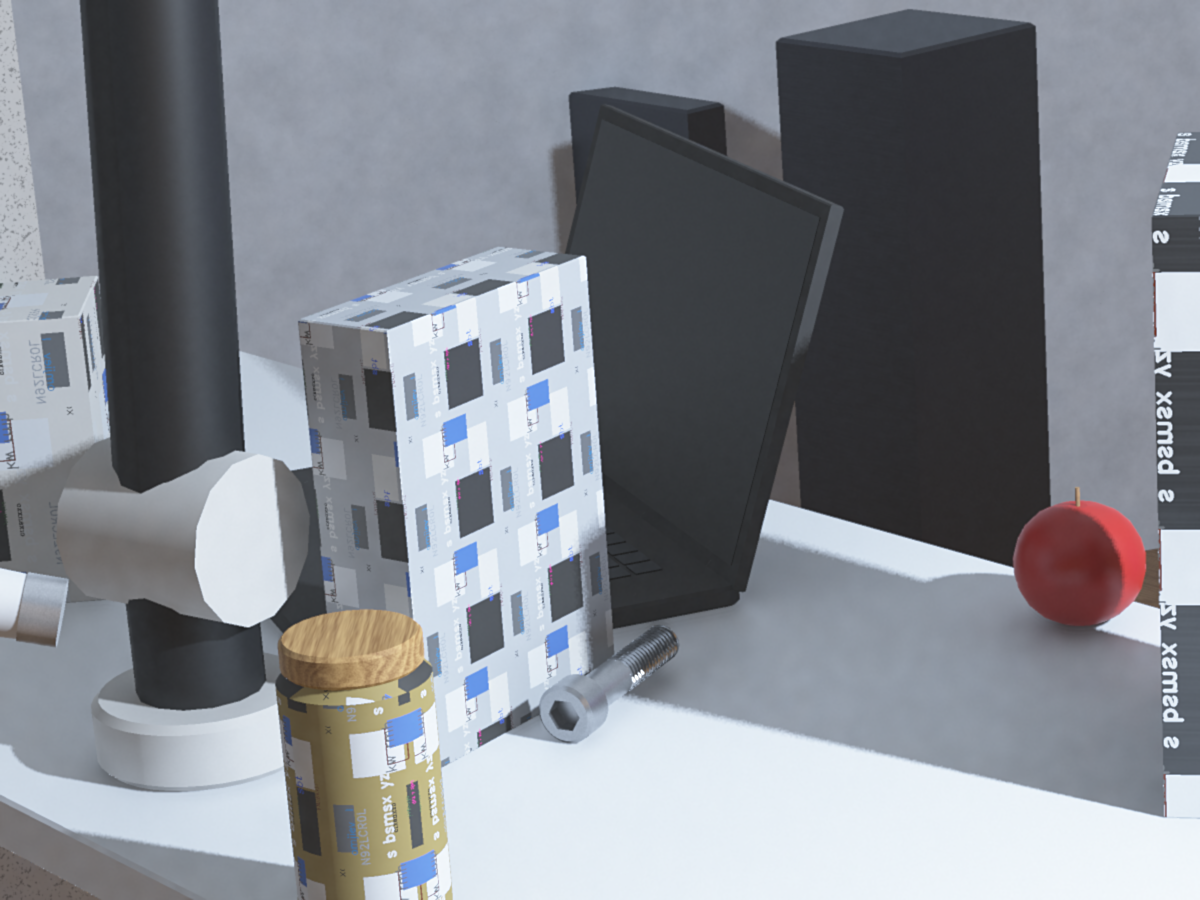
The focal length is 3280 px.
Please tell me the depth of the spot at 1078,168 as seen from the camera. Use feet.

The spot at 1078,168 sits about 14.1 feet away.

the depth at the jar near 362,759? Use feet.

That's 4.6 feet.

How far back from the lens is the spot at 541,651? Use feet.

That's 5.5 feet.

